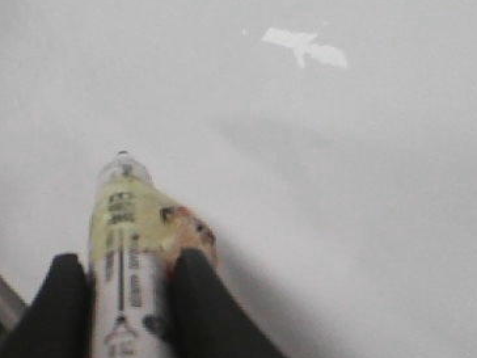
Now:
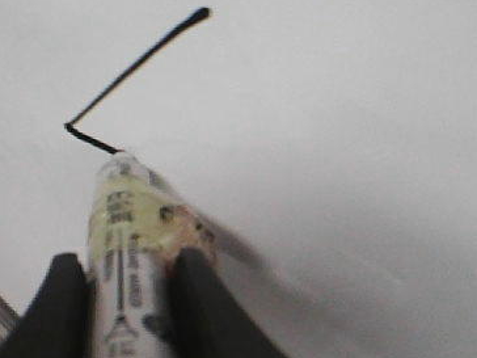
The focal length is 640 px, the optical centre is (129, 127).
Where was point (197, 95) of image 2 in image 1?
[259, 193]
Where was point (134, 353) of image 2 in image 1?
moved
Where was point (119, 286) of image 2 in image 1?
moved
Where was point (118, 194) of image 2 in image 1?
moved
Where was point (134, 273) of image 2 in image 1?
moved
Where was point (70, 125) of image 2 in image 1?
hidden
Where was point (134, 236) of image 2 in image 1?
moved
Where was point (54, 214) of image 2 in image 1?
hidden
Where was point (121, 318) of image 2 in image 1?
moved
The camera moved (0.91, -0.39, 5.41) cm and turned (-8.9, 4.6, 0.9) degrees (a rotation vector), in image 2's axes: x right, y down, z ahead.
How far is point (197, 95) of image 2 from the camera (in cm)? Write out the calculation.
Same point in image 1: (259, 193)
Lens distortion: small
Corrected for the turn = (259, 193) rotated by (8.9, -4.6, -0.9) degrees = (206, 91)
Parallax in x = 206 - 197 = 9 px, too small to triangulate
Depth by eye ≈ 18.0 cm
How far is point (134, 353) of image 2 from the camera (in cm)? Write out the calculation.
Same point in image 1: it moved, so can't triangulate
Depth by eye ≈ 8.7 cm
